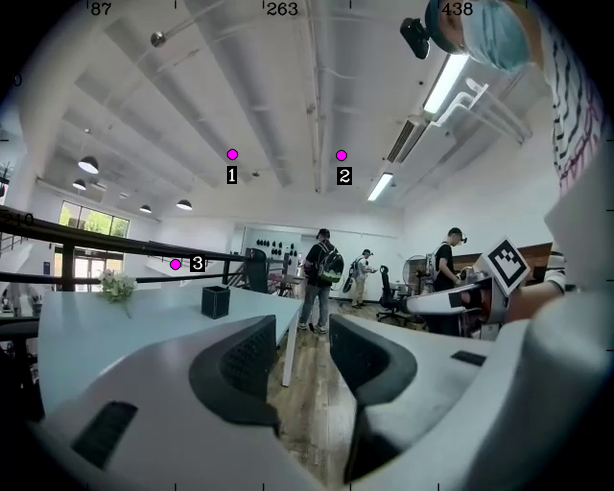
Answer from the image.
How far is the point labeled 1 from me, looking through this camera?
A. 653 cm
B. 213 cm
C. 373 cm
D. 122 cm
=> C
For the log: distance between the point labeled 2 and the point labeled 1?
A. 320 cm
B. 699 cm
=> A
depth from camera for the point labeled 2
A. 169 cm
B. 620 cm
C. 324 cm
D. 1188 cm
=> C
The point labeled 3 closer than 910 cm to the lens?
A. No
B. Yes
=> B
